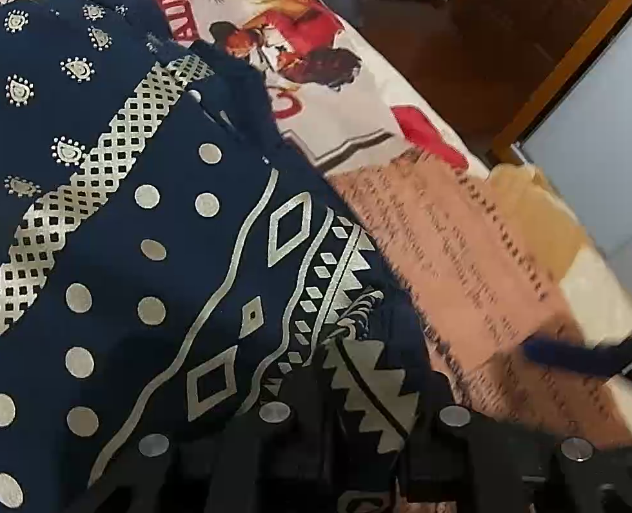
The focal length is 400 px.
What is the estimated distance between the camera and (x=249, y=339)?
0.406ft

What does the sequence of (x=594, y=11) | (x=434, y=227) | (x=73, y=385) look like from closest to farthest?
(x=73, y=385) → (x=434, y=227) → (x=594, y=11)

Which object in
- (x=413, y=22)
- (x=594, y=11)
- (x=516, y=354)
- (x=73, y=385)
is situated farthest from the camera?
(x=413, y=22)

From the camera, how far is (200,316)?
119 millimetres

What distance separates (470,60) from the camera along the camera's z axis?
153.4 centimetres

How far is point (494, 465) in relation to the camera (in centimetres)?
5.9

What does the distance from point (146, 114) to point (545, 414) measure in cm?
27.2

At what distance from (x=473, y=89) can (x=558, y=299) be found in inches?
56.34

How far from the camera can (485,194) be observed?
293 mm

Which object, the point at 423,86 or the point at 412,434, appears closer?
the point at 412,434

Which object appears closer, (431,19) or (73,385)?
(73,385)

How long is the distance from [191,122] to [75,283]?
0.251 ft

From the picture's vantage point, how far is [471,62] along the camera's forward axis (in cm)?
152.8

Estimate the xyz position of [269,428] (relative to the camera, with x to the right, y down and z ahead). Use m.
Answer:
(-0.011, 0.036, 0.077)

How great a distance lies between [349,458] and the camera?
8.1 centimetres

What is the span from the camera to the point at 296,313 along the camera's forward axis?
0.132 meters

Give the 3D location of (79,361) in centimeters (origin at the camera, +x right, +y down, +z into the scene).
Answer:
(-6.6, 2.9, 9.2)

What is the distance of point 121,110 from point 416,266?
0.193 metres

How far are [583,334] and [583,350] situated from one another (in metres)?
0.103

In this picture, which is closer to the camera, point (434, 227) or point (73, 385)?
point (73, 385)

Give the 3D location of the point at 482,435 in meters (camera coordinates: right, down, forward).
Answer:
(0.032, 0.036, 0.068)

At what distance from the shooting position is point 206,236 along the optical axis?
0.130 m

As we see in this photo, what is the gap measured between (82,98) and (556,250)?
32.8 centimetres
